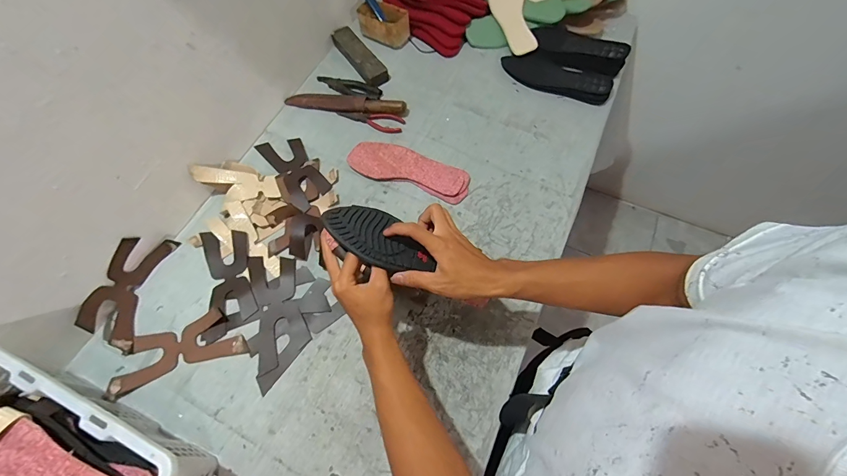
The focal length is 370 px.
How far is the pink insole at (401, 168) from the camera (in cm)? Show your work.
Endpoints: (349, 152), (468, 189)
True size ≈ 25.7 cm
Size in pixels = √((468 - 349)² + (189 - 152)²) = 125 px
Distance = focal length · true size / size in pixels = 370 · 25.7 / 125 = 76.1 cm
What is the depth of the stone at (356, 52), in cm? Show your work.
Endpoints: (336, 29), (384, 83)
True size ≈ 17.4 cm
Size in pixels = √((384 - 336)² + (83 - 29)²) = 72 px
Distance = focal length · true size / size in pixels = 370 · 17.4 / 72 = 89.4 cm
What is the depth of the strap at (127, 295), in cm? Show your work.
Endpoints: (173, 240), (122, 352)
True size ≈ 21.4 cm
Size in pixels = √((173 - 122)² + (352 - 240)²) = 123 px
Distance = focal length · true size / size in pixels = 370 · 21.4 / 123 = 64.4 cm
